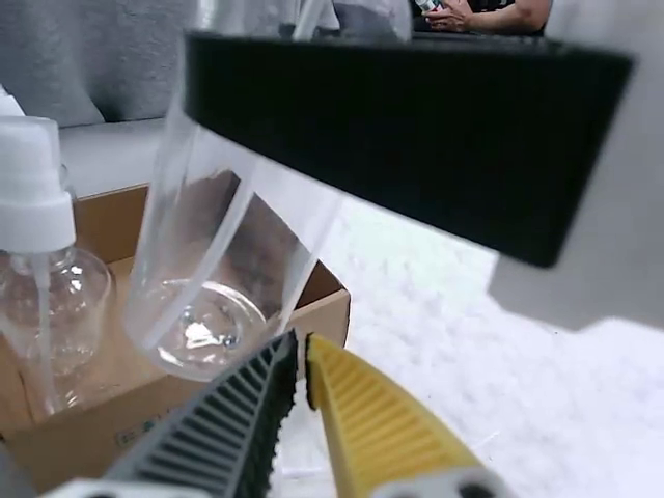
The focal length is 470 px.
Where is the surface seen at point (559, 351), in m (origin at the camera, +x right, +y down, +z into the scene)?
(0.127, 0.056, 0.264)

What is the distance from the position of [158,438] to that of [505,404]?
0.657ft

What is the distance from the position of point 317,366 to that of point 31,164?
0.352 ft

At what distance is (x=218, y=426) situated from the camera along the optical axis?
0.292 feet

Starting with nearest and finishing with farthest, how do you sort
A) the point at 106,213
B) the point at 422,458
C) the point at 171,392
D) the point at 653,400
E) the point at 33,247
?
the point at 422,458 < the point at 33,247 < the point at 171,392 < the point at 653,400 < the point at 106,213

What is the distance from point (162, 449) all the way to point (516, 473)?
0.185 meters

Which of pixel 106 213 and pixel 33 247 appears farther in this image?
pixel 106 213

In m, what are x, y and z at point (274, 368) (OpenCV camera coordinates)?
(-0.014, 0.027, 0.108)

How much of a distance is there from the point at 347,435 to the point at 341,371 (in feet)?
0.067

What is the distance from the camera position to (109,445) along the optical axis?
7.62 inches

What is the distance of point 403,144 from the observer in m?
0.061

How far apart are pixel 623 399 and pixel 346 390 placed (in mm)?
207

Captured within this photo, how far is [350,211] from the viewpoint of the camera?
359 millimetres

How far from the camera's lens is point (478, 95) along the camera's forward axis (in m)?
0.055

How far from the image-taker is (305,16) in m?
0.103

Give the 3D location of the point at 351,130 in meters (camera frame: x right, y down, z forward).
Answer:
(0.002, -0.016, 0.063)

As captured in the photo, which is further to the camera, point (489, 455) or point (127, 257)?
point (127, 257)

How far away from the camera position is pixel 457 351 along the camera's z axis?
262 millimetres

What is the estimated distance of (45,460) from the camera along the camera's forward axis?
178mm

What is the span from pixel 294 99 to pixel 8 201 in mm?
124

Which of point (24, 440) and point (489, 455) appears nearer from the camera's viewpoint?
point (24, 440)

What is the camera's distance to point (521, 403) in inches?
9.43

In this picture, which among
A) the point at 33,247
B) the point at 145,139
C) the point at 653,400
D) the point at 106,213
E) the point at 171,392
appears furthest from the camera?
the point at 145,139
